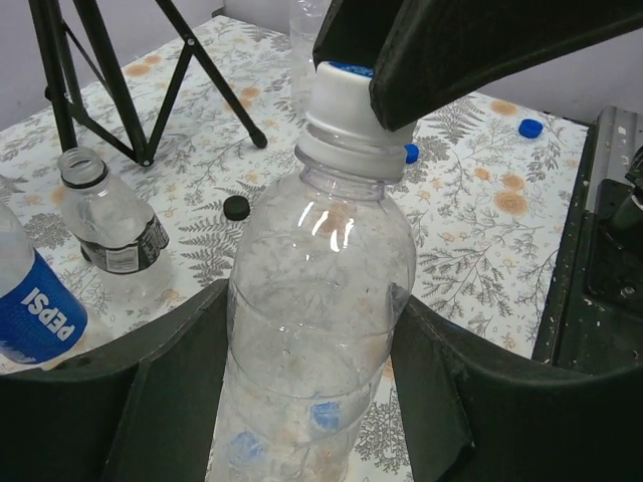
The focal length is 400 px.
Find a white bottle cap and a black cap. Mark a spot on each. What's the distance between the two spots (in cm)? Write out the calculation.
White bottle cap: pixel (340, 110), depth ≈ 9.9 cm
Black cap: pixel (235, 206), depth ≈ 44.5 cm
Gap across the image ≈ 9.5 cm
Depth gap = 44.5 − 9.9 = 34.6 cm
Distance = √(gap across the image² + depth gap²) = √(9.5² + 34.6²) = 35.9 cm
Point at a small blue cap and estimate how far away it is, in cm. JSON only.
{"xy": [529, 130], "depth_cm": 56.0}
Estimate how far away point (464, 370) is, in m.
0.074
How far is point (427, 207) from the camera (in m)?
0.468
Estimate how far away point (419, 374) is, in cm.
10.3
